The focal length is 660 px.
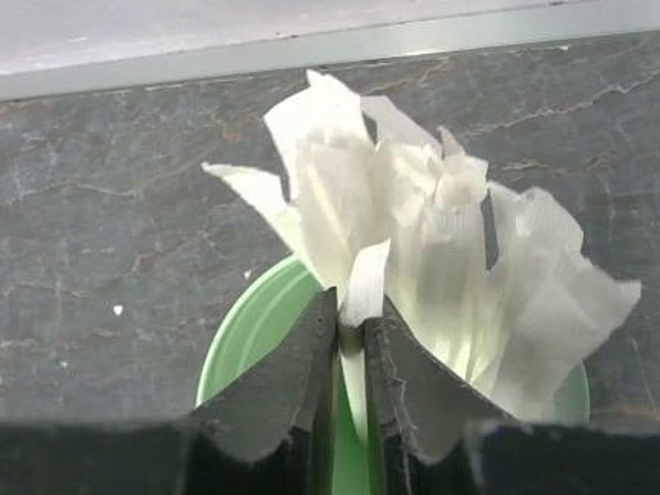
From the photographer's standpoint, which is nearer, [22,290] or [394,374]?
[394,374]

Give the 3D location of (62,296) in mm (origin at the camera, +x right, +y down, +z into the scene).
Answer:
(-180, 33, 454)

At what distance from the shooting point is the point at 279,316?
21.3 centimetres

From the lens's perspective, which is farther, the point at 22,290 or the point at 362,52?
the point at 22,290

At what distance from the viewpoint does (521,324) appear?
0.120 meters

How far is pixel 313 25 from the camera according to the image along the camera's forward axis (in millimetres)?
402

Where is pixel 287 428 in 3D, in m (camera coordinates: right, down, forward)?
(-0.005, 0.021, 0.077)

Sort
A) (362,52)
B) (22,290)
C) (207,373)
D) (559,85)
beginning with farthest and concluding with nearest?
1. (22,290)
2. (362,52)
3. (559,85)
4. (207,373)

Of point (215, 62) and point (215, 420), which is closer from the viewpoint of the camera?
point (215, 420)

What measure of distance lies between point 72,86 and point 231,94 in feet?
0.464

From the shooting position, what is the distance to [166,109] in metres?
0.441

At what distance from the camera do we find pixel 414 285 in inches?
5.19

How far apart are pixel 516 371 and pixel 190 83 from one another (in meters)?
0.361

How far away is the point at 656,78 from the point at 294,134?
0.808ft

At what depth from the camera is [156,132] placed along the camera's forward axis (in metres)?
0.441

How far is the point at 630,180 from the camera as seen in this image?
12.17 inches

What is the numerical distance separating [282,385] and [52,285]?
41.0 centimetres

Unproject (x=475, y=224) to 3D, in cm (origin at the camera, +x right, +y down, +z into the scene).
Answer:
(2.8, -0.4, 12.5)

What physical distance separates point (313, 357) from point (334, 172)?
4.4 centimetres

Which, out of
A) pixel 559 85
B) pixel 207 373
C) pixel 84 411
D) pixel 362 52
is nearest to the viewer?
pixel 207 373

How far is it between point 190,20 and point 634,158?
278mm

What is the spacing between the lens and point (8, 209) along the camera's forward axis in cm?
49.1

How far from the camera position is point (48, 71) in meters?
0.498
